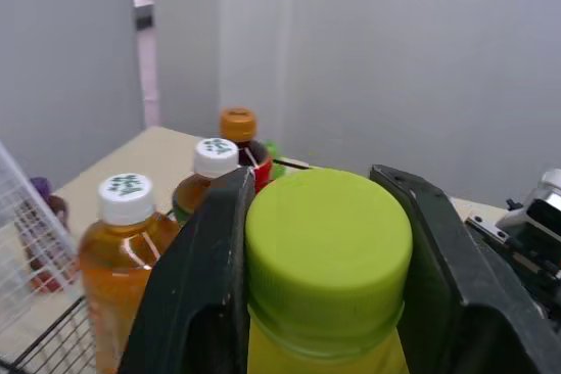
To pick up the white cap at 127,202, how wide is it across?
[A] 0.030m
[B] 0.012m
[C] 0.046m
[D] 0.019m
=> [A]
Camera distance of the white cap at 127,202?
[A] 0.106m
[B] 0.226m
=> [B]
